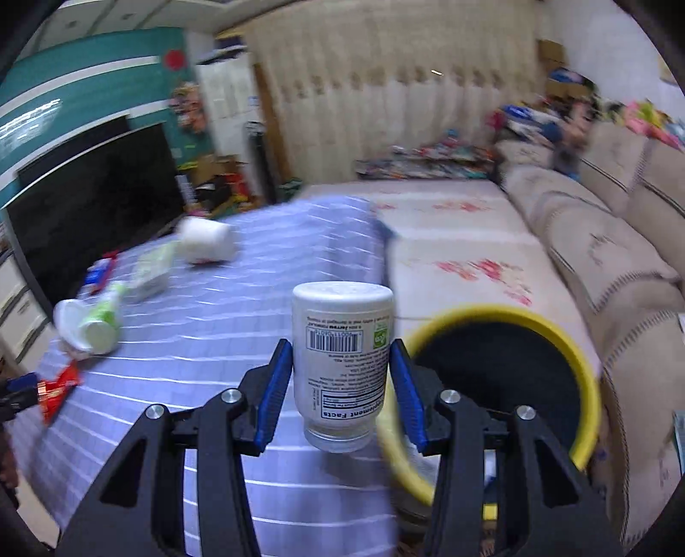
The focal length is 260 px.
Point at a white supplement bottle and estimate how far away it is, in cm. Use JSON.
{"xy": [341, 364], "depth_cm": 10.2}
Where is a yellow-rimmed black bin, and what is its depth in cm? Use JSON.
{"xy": [505, 377], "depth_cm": 28.5}
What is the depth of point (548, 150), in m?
1.280
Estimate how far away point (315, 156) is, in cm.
261.5
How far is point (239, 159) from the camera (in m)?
2.190
